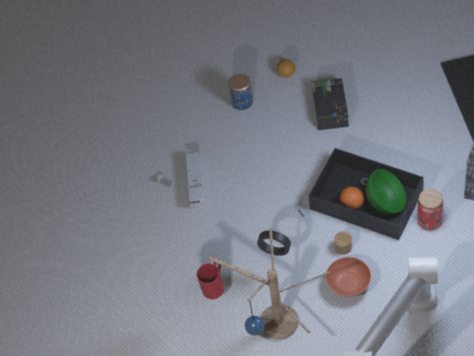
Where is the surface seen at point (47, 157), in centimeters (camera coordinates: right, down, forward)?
(-62.9, -6.7, 426.3)

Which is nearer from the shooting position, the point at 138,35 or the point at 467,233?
the point at 467,233

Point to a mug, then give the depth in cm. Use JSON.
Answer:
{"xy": [210, 280], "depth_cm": 372.6}

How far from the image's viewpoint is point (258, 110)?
14.082ft

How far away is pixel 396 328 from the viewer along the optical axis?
3.77 metres

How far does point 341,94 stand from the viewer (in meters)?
4.21

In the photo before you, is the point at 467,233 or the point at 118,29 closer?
the point at 467,233

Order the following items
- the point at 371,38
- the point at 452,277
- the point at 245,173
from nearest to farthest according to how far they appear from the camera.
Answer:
1. the point at 452,277
2. the point at 245,173
3. the point at 371,38

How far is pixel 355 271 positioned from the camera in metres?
3.88

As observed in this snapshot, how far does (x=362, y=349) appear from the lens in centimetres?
349.9

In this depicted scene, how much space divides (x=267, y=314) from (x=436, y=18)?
1.29 m

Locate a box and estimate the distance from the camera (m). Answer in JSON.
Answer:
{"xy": [194, 178], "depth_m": 4.106}

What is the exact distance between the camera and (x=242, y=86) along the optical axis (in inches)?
166.02

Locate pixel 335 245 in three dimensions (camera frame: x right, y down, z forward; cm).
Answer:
(29.9, 20.4, 392.0)

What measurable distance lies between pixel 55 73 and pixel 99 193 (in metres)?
0.55

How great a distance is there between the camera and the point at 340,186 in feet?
13.38

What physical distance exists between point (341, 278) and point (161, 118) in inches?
34.44

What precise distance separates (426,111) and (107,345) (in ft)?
4.25

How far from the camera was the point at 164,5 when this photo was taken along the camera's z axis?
4615 mm
